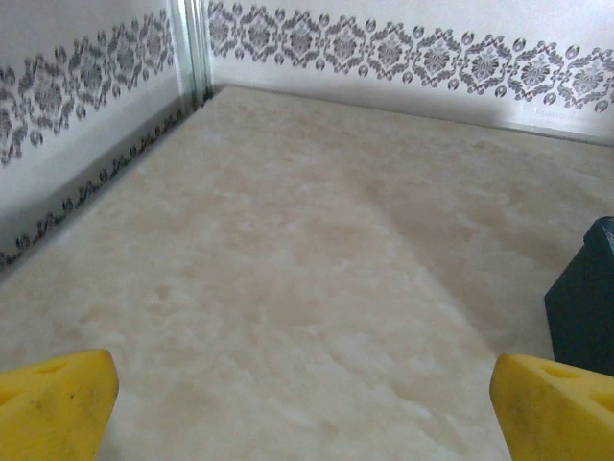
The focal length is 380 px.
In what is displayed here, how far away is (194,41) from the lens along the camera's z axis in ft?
1.73

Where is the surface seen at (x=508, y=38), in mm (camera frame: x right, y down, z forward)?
(248, -232, 444)

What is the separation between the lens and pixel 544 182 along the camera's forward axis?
40.5 cm

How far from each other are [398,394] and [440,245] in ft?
0.47

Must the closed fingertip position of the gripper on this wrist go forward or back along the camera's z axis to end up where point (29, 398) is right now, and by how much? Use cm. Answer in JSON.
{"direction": "back", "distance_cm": 2.6}

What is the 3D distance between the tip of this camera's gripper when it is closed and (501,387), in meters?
0.05

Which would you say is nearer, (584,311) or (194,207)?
(584,311)

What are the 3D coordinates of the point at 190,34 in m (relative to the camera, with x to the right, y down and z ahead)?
(-0.152, -0.276, 0.518)

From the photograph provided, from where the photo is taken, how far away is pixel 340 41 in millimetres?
495

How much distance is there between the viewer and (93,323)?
9.84 inches

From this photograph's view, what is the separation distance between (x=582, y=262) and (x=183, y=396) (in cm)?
26.1

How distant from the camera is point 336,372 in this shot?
0.23m

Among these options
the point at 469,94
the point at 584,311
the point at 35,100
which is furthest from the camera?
the point at 469,94

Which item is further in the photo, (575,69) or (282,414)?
(575,69)

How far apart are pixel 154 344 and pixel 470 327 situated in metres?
0.21

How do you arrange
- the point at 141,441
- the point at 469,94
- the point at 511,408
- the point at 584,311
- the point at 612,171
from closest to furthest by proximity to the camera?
the point at 511,408 < the point at 141,441 < the point at 584,311 < the point at 612,171 < the point at 469,94

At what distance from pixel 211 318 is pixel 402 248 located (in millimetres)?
165

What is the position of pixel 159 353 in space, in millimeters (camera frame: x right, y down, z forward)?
(-89, 75, 236)

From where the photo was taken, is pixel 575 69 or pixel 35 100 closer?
pixel 35 100

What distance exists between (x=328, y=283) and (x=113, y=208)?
206mm

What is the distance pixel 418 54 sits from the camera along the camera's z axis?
48.0cm

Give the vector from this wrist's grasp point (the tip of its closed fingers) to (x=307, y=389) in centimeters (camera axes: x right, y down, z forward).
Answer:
(0.3, 5.8, 13.0)

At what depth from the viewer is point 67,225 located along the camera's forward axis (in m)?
0.32

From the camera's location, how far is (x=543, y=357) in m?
0.25

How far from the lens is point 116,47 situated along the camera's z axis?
0.42 meters

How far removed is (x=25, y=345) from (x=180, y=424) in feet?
0.38

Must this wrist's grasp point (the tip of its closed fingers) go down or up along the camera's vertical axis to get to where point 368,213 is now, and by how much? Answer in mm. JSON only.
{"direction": "up", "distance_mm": 53}
